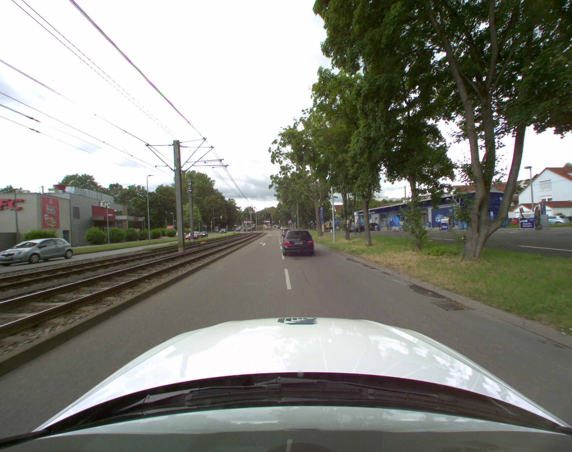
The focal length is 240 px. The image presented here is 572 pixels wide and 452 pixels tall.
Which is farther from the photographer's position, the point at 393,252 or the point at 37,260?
the point at 37,260

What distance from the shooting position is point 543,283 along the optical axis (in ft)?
14.0

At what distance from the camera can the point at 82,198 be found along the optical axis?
3934 centimetres

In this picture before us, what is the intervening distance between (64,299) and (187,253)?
10.5 metres

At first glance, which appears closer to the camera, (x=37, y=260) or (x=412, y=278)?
(x=412, y=278)

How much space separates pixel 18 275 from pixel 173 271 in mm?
6007

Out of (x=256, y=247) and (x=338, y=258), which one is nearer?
(x=338, y=258)

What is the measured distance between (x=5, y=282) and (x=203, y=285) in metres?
7.01

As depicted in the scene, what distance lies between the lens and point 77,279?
7.58 metres

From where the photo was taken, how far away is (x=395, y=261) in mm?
8566

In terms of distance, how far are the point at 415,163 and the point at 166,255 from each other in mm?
15116

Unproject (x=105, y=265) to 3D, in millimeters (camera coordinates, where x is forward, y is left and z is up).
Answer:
(10660, 7776, -1689)

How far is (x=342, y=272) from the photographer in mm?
8155

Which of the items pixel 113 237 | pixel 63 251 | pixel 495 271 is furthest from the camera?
pixel 113 237

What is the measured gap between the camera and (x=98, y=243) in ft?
108

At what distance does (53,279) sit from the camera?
26.8 ft

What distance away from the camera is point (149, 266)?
1025 cm

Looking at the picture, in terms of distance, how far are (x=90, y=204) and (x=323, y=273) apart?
48.2 meters

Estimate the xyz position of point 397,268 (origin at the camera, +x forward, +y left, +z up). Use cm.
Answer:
(747, -356, -133)

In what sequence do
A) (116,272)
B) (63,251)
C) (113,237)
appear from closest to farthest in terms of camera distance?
(116,272) < (63,251) < (113,237)

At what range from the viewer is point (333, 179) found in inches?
637

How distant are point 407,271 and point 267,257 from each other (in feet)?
24.5

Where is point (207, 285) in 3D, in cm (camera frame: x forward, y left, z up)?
(660, 212, -160)
